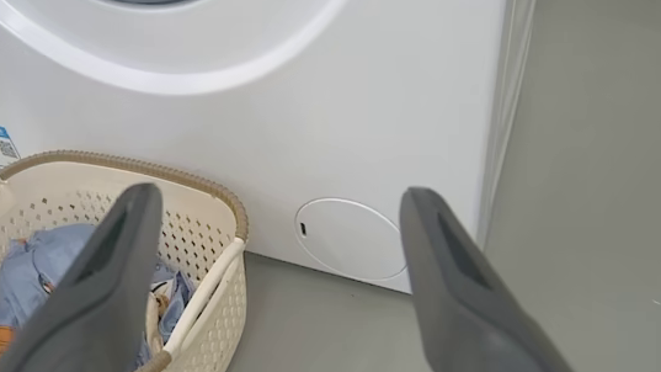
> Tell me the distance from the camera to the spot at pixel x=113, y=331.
7.9cm
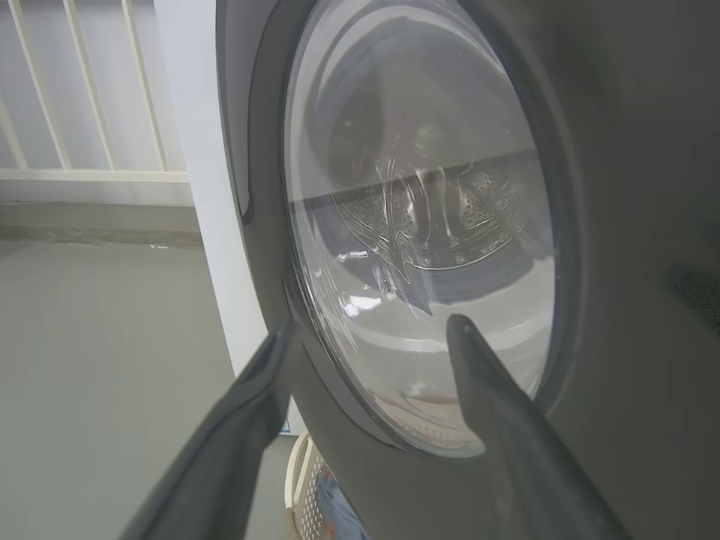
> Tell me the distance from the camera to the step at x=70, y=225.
130.6cm
